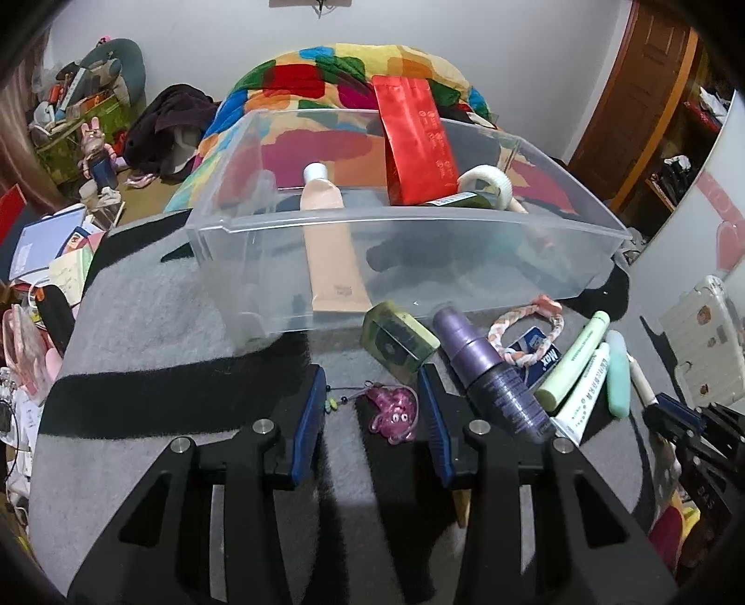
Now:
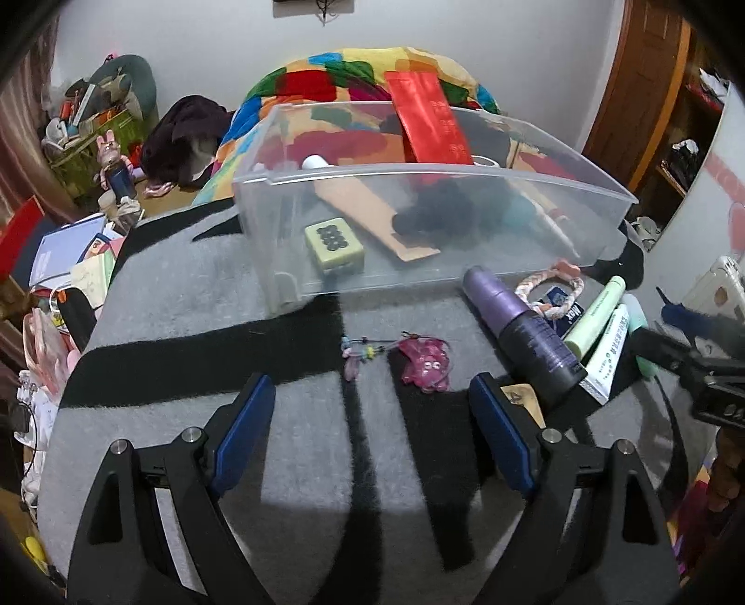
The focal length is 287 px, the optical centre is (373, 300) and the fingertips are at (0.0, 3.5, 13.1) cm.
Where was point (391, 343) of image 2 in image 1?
[359, 391]
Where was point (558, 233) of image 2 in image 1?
[544, 262]
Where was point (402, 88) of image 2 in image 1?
[390, 95]
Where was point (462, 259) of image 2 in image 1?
[435, 294]
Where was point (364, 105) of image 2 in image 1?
[349, 110]
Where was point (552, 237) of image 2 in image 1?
[536, 267]
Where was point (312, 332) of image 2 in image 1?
[278, 377]
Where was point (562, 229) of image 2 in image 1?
[548, 257]
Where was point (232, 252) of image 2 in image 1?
[199, 277]
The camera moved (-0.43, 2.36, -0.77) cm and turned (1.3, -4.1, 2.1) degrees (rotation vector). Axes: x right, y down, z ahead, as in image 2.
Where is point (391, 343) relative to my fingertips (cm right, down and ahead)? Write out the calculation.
Same point in image 1: (359, 391)
Lens distortion: small
Corrected for the turn = (359, 391) rotated by (-1.3, 4.1, -2.1) degrees = (383, 398)
Disparity in y = 398 - 343 = 55 px
Pixels from centre = 398 - 300 = 98 px
Depth = (focal length * move down - pixels from centre * move ahead) / disparity = (287 * 2.36 - 98 * (-0.77)) / 55 = (677.32 - (-75.46)) / 55 = 752.78 / 55 = 13.7 cm
Right of the camera = (x - centre x) * depth / focal length = (391 - 373) * 13.7 / 287 = 0.9 cm
Down from the camera = (y - centre y) * depth / focal length = (343 - 300) * 13.7 / 287 = 2.1 cm
Offset = (right, down, depth) - fingertips = (0.9, 2.1, 13.7) - (0.0, 3.5, 13.1) = (0.9, -1.4, 0.6) cm
Between the fingers? maybe
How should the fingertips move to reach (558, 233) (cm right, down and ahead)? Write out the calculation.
Same point in image 1: (544, 262)
Lens distortion: too large to triangulate
Depth: about 14.9 cm
Right of the camera: about 11.7 cm
Down from the camera: about -4.2 cm
Offset = (right, down, depth) - fingertips = (11.7, -4.2, 14.9) - (0.0, 3.5, 13.1) = (11.7, -7.7, 1.8) cm
Between the fingers? no
